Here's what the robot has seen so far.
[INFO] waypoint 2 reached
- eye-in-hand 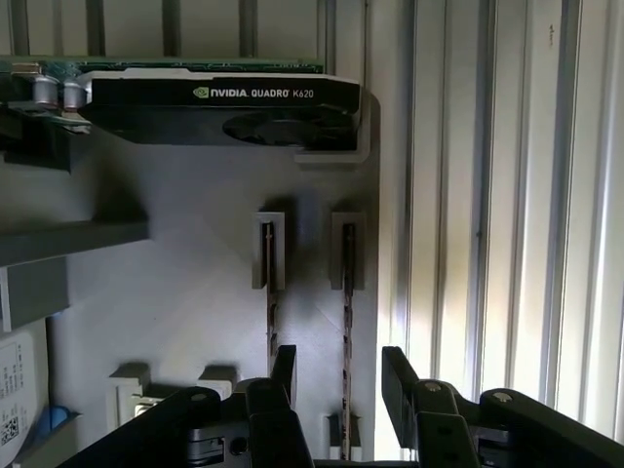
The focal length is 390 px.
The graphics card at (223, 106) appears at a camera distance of 117 mm.
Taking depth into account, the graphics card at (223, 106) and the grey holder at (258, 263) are 76 mm apart.
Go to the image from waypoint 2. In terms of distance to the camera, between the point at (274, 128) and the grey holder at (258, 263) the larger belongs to the grey holder at (258, 263).
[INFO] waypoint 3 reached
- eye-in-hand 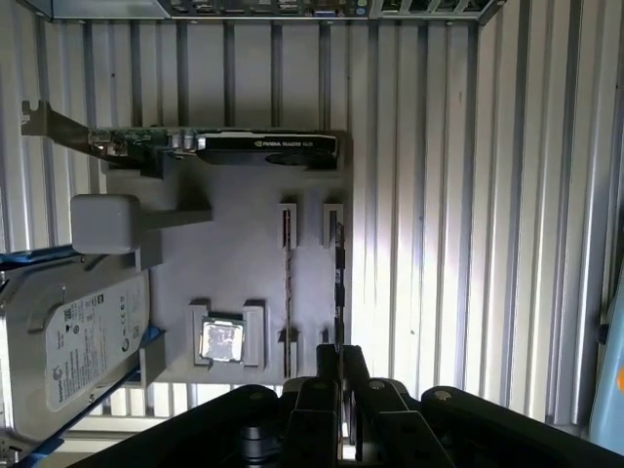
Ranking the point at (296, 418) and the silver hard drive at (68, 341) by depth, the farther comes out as the silver hard drive at (68, 341).
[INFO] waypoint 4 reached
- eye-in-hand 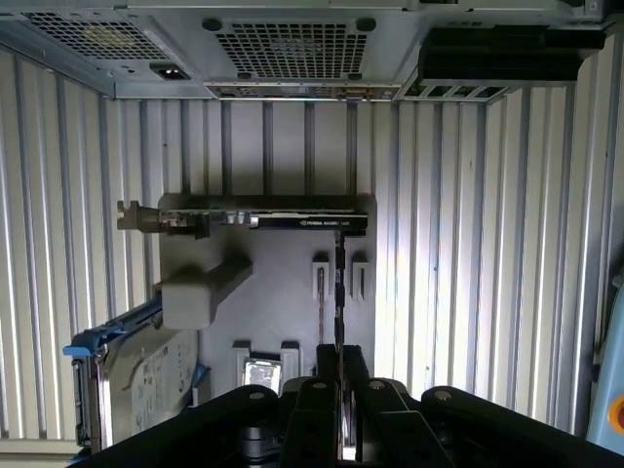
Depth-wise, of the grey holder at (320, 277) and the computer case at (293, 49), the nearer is the computer case.
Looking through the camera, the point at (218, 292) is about 250 mm away.
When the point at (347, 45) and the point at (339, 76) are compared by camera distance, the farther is the point at (339, 76).
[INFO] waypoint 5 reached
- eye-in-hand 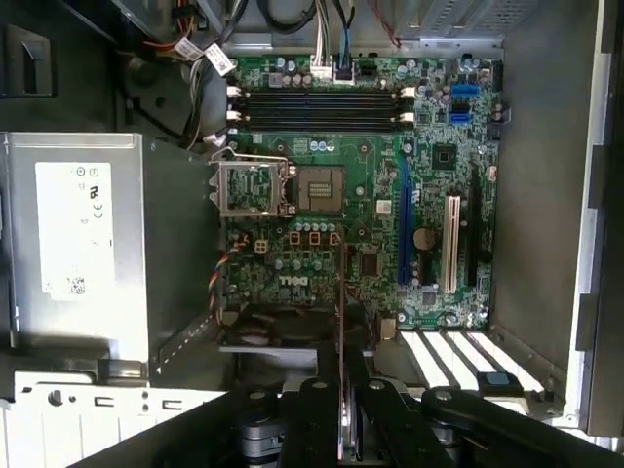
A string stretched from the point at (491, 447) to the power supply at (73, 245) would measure 224 mm.
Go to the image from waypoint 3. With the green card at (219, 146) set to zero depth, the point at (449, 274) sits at 84 mm.
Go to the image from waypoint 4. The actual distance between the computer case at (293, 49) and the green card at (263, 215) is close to 114 mm.
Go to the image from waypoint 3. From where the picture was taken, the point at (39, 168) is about 326 mm away.
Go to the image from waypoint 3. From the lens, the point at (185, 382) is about 337 mm away.
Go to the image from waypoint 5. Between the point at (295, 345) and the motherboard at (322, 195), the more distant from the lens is the motherboard at (322, 195).
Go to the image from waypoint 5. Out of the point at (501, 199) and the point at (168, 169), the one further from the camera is the point at (501, 199).
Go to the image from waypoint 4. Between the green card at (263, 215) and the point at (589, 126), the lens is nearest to the green card at (263, 215).
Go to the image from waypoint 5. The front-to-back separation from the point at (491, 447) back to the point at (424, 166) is 253 mm.
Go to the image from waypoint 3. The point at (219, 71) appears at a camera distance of 314 mm.
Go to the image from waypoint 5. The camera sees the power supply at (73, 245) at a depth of 218 mm.
